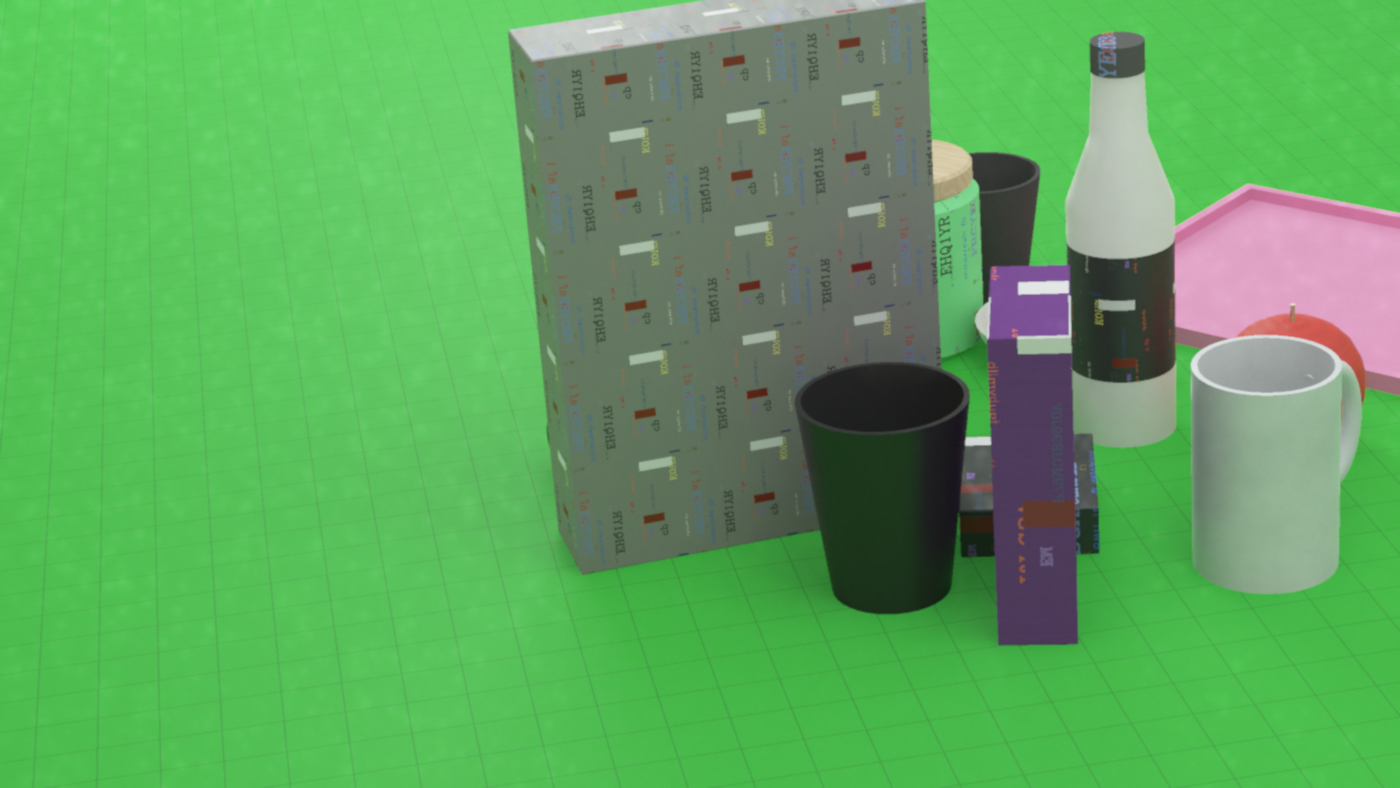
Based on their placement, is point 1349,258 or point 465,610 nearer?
point 465,610

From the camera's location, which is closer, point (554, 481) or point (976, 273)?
point (554, 481)

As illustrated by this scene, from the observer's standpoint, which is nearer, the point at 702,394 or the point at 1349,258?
the point at 702,394

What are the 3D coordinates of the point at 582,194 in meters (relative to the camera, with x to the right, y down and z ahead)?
(-0.060, -0.101, 1.548)

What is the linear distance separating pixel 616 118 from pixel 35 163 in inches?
35.66

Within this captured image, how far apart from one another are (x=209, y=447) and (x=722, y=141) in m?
0.431

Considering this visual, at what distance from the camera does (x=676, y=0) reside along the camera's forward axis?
2.584 metres

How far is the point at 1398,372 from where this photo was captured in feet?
5.860

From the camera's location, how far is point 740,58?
1.543m

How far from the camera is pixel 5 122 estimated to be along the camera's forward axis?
241.2 cm

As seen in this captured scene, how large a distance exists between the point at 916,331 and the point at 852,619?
0.546ft

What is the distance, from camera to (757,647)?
1.546m

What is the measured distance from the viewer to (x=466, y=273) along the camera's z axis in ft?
6.709

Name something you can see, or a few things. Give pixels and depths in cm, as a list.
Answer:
- cup (886, 480): 152.5 cm

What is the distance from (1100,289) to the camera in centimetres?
169.2

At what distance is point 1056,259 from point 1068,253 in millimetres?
287

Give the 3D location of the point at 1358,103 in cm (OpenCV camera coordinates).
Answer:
(48.0, -21.2, 222.5)

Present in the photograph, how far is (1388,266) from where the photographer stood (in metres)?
1.933
